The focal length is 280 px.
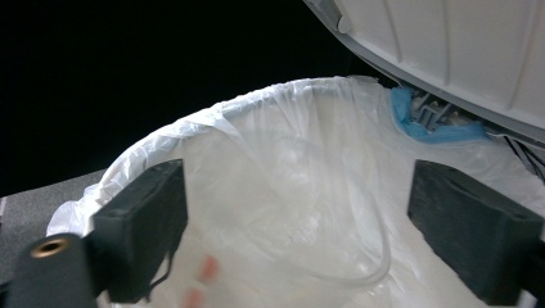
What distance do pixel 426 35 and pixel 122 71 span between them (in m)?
0.894

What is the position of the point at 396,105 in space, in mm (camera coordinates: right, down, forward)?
(82, -32, 183)

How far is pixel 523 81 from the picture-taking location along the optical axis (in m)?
0.116

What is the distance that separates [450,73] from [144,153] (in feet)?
0.575

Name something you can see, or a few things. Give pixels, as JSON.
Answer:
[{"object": "white bag", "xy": [276, 212]}]

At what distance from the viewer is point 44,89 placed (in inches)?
32.80

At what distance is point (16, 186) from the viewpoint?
1.068m

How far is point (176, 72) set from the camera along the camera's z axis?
863 mm

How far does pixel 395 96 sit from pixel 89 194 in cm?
19.0

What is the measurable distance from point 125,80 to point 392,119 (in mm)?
886

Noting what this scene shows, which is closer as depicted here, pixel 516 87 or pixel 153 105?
pixel 516 87

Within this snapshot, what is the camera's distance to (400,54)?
167 millimetres

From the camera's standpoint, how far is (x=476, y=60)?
12.6cm

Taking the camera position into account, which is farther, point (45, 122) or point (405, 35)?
point (45, 122)

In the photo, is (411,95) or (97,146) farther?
(97,146)

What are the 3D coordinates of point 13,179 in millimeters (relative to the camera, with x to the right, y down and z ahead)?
(-970, 95, 1041)

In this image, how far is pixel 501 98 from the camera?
0.132 meters

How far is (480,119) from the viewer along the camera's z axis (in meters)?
0.154
